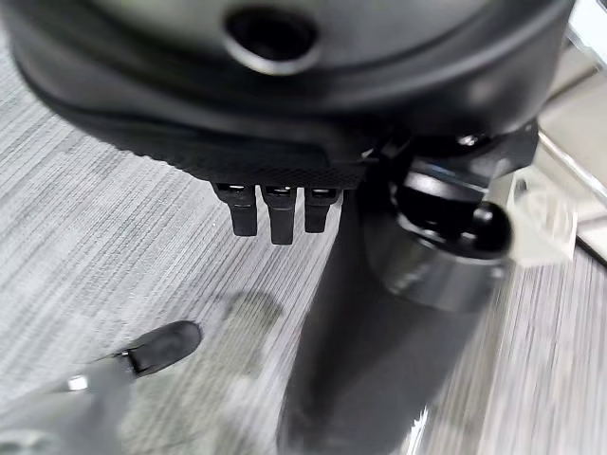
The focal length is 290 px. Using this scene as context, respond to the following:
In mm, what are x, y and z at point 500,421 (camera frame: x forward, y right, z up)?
(794, 505, -506)

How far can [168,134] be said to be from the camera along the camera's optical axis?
56mm

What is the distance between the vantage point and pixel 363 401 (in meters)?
0.07

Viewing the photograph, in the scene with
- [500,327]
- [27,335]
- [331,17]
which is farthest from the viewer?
[500,327]

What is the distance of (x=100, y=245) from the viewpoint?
562mm

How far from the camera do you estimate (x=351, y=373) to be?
0.07m

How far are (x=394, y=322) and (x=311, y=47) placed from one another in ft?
0.17

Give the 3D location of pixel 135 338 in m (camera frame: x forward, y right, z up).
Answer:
(0.548, -0.346, -0.192)

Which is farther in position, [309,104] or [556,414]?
[556,414]

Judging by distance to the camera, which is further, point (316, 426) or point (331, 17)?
point (316, 426)

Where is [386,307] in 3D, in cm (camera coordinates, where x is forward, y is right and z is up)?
(6.1, 1.5, -1.5)

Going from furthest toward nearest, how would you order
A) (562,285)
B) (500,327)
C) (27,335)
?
(562,285) > (500,327) > (27,335)

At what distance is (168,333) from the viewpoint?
0.53 metres

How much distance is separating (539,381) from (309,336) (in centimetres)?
112.3

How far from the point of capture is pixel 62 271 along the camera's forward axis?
53.3 cm

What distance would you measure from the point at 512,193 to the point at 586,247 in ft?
2.02

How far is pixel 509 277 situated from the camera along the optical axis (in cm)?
92.1

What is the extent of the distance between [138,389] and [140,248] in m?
0.26

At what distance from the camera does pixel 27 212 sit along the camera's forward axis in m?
0.54

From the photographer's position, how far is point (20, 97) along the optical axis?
0.56 meters

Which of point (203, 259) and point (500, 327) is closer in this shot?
point (203, 259)

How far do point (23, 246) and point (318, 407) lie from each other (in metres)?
0.69

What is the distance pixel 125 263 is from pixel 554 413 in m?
1.25
